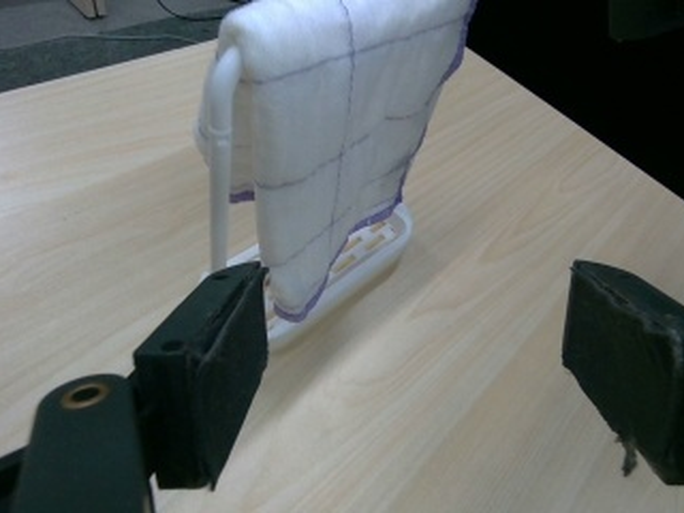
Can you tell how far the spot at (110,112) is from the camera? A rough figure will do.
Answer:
38 cm
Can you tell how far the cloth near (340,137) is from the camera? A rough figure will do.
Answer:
19 cm
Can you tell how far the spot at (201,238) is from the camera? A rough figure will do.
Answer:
33 cm
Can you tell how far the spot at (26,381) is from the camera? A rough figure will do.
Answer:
26 cm
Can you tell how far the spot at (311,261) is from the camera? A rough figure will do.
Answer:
23 cm
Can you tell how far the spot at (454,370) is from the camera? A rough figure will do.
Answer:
30 cm
